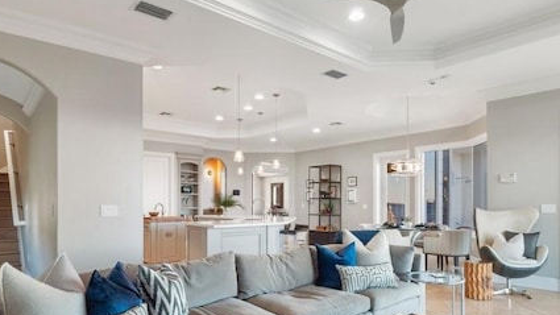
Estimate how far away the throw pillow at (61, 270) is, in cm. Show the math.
Opposite edges: (50, 265), (85, 289)
Real size ≈ 24.5 cm
Size in the image = sqrt((85 - 50)^2 + (289 - 265)^2) = 42 px
Focal length ≈ 380 px
Depth = focal length * real size / size in the image = 380 * 24.5 / 42 = 221.7 cm
